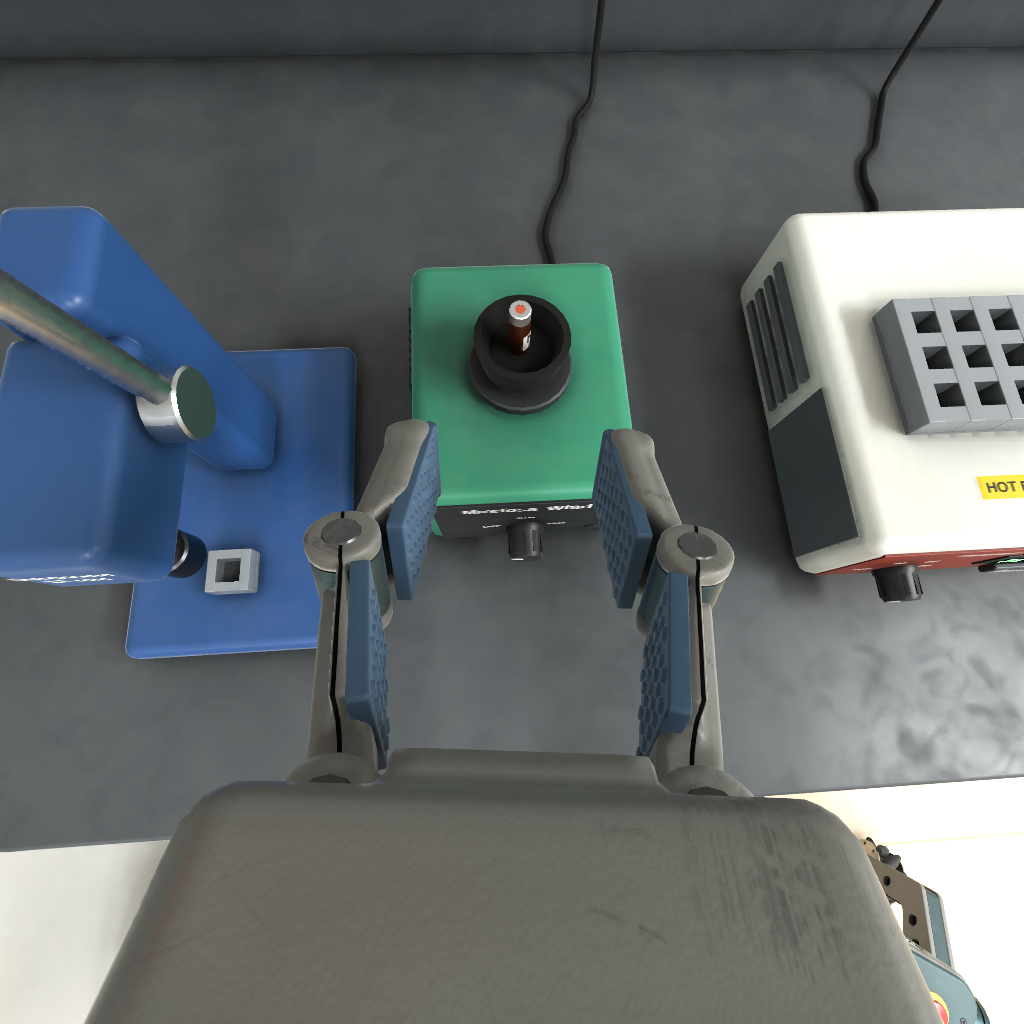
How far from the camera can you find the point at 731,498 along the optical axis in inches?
15.07

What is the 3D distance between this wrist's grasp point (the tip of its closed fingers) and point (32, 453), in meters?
0.189

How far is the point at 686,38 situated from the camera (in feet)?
1.633

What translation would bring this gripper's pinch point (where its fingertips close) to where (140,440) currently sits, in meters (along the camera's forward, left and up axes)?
(0.070, 0.152, 0.023)

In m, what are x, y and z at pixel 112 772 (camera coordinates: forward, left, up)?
(0.322, 0.253, -0.165)

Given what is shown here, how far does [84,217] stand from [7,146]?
441 mm

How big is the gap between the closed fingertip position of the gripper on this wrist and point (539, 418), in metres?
0.164

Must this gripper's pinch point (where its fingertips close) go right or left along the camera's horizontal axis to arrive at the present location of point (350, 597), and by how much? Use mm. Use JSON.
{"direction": "left", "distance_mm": 30}

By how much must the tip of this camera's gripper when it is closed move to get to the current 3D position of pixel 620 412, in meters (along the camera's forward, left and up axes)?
(0.159, -0.061, 0.052)

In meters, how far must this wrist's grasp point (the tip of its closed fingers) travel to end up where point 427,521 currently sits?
0.025

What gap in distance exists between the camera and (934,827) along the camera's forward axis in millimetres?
1102

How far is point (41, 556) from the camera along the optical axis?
181 mm

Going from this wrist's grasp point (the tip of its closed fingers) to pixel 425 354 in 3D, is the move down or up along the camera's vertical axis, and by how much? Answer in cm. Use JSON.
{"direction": "up", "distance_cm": 8.7}

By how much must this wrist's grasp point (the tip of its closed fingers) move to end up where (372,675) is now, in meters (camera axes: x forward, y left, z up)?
(-0.054, 0.024, -0.032)

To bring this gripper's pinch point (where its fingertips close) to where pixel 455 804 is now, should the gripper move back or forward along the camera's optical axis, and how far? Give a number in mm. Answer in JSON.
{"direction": "back", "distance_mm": 84}

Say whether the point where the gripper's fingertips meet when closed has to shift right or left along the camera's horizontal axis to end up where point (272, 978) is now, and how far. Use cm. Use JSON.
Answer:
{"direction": "left", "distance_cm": 2.1}

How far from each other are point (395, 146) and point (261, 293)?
0.190 metres

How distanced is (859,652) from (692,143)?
1.528 feet

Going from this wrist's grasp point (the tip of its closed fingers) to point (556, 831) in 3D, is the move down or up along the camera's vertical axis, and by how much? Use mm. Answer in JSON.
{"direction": "down", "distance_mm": 37}

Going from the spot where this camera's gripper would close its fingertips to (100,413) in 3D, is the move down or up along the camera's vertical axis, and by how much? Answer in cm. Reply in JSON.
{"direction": "up", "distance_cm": 3.2}
